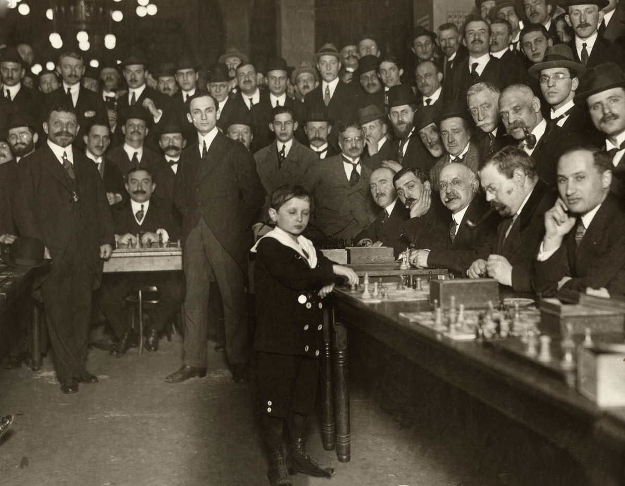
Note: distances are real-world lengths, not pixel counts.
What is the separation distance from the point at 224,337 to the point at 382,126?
278 centimetres

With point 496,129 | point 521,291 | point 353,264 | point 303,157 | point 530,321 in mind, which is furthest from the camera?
point 303,157

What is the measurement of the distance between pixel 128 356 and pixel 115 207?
167 centimetres

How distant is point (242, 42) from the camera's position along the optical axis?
1460 centimetres

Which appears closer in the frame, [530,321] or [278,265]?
[530,321]

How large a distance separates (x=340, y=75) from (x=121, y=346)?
4.54 metres

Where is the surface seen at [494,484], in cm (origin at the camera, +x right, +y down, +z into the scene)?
(92, 122, 339)

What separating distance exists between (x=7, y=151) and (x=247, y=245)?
2717mm

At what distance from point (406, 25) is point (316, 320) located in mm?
8541

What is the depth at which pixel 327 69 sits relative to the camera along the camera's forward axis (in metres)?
8.16

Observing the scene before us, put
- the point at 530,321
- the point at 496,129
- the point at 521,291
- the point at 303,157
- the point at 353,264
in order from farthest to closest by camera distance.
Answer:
1. the point at 303,157
2. the point at 496,129
3. the point at 353,264
4. the point at 521,291
5. the point at 530,321

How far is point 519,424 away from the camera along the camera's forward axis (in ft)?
12.0

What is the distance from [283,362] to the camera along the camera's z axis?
11.7 feet

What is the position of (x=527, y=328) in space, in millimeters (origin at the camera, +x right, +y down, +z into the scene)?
(730, 291, 2283)

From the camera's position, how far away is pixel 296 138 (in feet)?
25.6

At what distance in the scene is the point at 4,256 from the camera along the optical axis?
5383mm

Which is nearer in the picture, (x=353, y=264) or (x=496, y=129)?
(x=353, y=264)

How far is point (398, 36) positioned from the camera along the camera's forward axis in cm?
1153

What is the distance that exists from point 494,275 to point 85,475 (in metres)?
2.47

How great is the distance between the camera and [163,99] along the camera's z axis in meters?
8.41

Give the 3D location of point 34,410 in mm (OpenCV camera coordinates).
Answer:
(-2043, 1229, 4934)

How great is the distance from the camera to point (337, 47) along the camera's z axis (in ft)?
41.1
